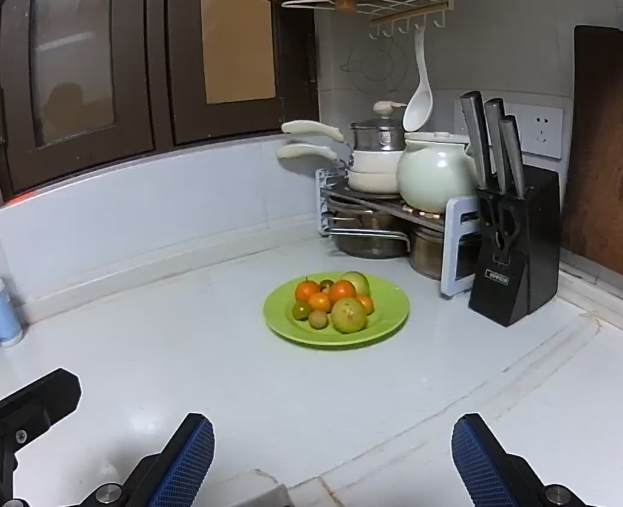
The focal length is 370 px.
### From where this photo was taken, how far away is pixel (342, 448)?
That's 326 mm.

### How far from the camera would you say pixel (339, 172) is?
The camera is 857 mm from pixel (339, 172).

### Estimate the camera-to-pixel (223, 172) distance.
That's 767 mm.

